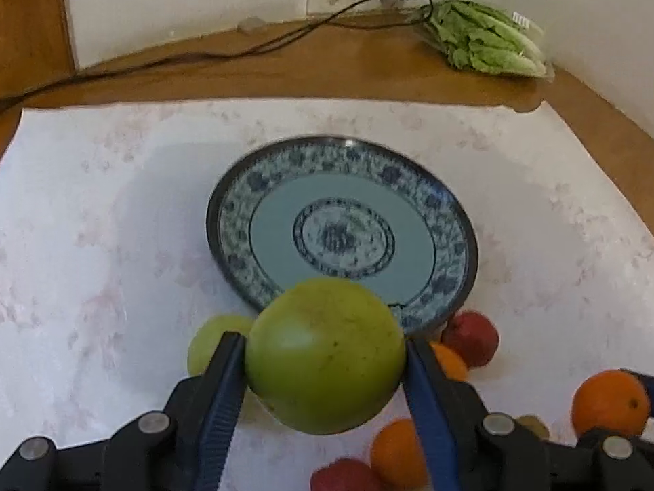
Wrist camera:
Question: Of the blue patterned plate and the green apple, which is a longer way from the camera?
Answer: blue patterned plate

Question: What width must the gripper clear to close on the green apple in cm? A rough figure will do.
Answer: 4

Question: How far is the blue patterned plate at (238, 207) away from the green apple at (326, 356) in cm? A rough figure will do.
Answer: 18

